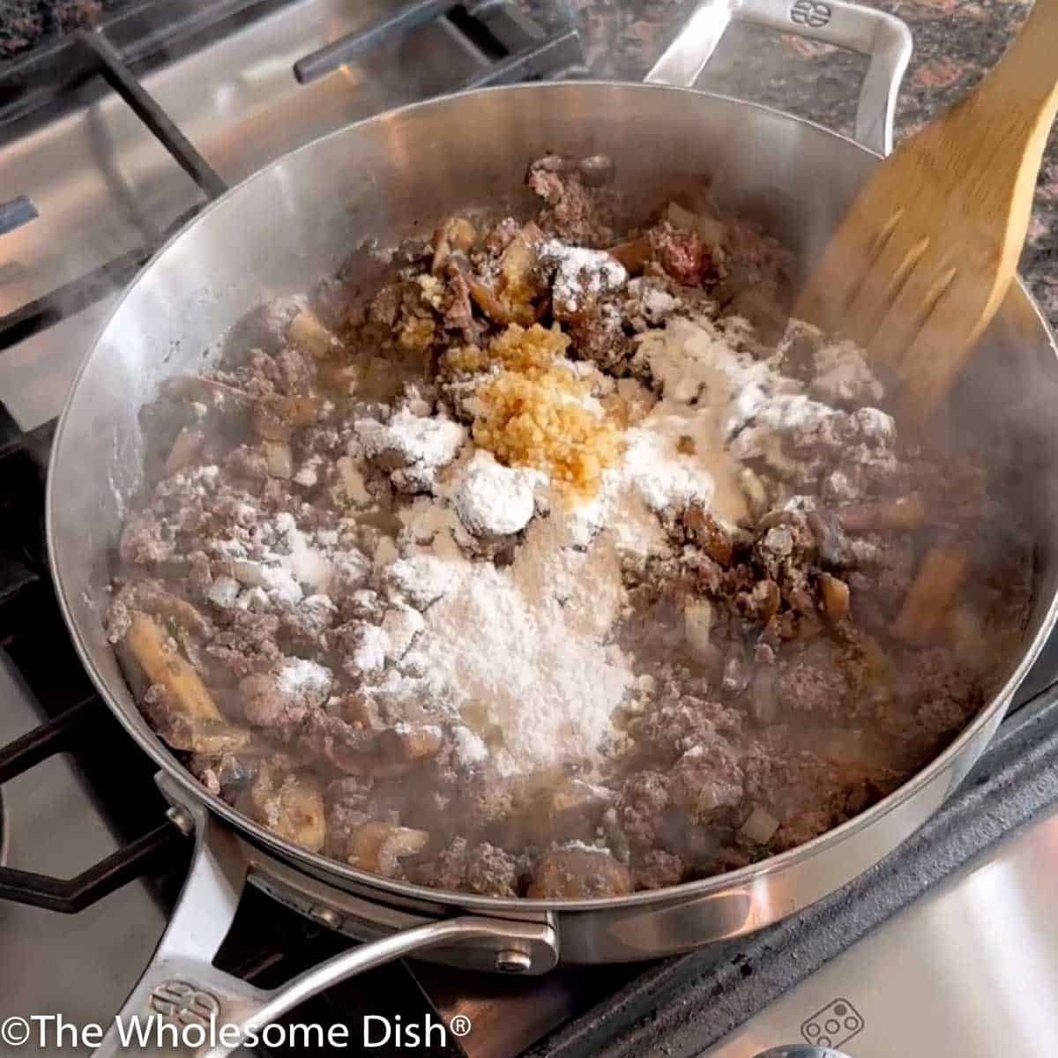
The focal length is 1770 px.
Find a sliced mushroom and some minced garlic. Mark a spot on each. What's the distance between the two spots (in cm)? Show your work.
Sliced mushroom: pixel (169, 670), depth ≈ 48.6 cm
Minced garlic: pixel (538, 408), depth ≈ 51.7 cm
Gap in the image plane ≈ 12.5 cm
Depth gap = 51.7 - 48.6 = 3.1 cm
Distance = sqrt(gap in the image plane^2 + depth gap^2) = sqrt(12.5^2 + 3.1^2) = 12.9 cm
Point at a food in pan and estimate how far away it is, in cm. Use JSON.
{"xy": [559, 555], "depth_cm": 50.4}
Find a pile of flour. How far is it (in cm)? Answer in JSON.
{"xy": [546, 541], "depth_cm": 50.6}
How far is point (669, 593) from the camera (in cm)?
49.5
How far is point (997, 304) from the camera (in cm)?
49.4
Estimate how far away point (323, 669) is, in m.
0.490
